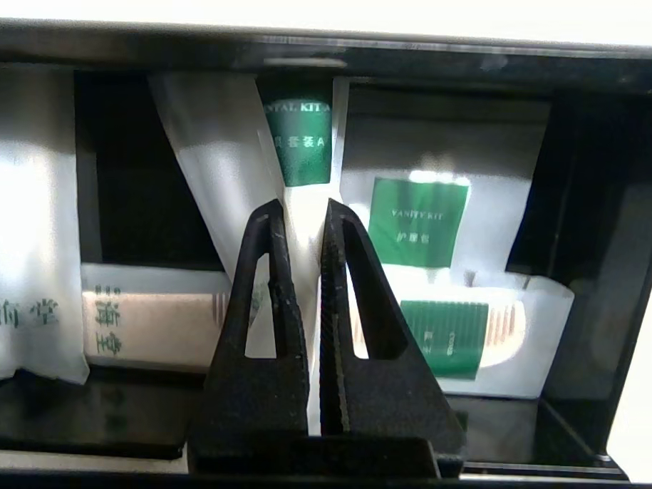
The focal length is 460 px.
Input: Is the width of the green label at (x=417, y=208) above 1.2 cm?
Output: yes
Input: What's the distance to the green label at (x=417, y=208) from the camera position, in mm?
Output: 146 mm.
